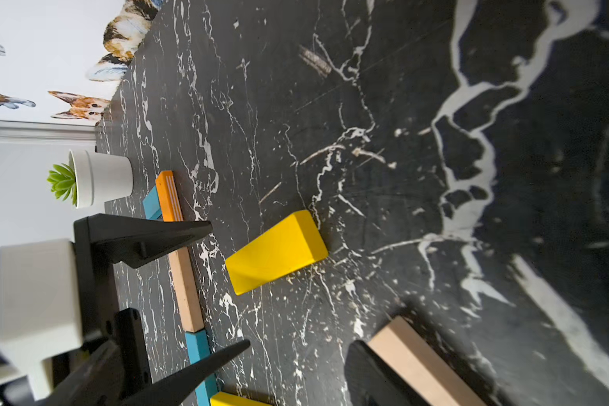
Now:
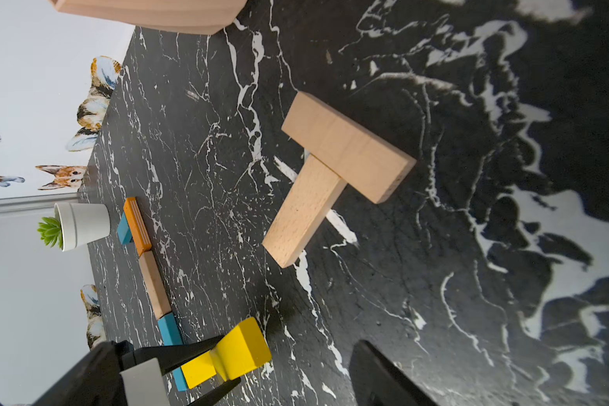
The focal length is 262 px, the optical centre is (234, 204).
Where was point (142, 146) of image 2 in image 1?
[194, 109]
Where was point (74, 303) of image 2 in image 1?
hidden
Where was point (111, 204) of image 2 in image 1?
[137, 163]
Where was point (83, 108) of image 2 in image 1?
[112, 28]
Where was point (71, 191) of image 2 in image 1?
[89, 124]
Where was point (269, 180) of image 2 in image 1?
[478, 290]
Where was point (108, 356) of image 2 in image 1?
on the gripper
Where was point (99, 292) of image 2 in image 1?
hidden
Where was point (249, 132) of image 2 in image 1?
[452, 181]
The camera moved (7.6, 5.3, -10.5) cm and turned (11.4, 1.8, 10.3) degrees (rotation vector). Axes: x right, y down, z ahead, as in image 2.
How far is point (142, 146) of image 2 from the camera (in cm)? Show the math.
Match in image 1: (194, 109)
Lens distortion: small, but non-square pixels can throw off triangulation
Depth by eye ≈ 39.5 cm
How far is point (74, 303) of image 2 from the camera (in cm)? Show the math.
Match in image 1: hidden, so can't triangulate
Depth by eye ≈ 76.8 cm
